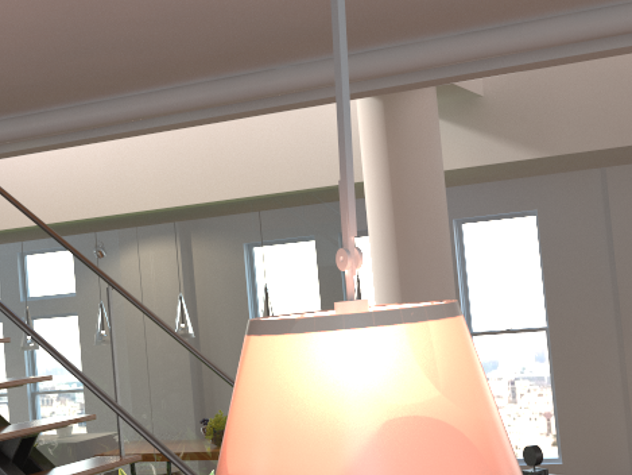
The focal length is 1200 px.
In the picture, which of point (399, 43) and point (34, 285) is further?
point (34, 285)

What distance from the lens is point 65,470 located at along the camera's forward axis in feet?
14.2

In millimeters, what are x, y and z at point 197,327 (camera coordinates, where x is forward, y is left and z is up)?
(6198, 619, -467)

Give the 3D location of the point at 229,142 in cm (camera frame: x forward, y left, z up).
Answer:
(597, 43, 48)

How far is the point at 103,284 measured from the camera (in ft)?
21.1

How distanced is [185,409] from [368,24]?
379cm

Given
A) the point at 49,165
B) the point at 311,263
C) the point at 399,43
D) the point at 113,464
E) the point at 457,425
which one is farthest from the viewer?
the point at 49,165

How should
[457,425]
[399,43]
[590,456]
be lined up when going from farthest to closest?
[590,456] → [399,43] → [457,425]

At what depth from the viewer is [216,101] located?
10.7 feet

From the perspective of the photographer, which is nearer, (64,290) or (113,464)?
(113,464)

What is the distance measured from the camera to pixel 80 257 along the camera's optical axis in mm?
4758

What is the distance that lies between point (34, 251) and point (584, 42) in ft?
14.1

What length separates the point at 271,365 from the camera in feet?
3.89

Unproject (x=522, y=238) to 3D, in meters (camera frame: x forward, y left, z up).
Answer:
(10.31, -1.76, -0.01)

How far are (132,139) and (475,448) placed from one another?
205 inches

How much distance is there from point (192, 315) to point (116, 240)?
2.00ft

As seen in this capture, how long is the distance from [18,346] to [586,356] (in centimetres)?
512

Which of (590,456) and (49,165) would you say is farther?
(590,456)

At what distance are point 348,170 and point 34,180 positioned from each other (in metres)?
5.43

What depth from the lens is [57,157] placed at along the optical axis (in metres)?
6.40

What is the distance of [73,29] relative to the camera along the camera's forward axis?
256cm

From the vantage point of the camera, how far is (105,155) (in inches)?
247

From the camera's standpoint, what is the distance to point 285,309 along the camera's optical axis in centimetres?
600
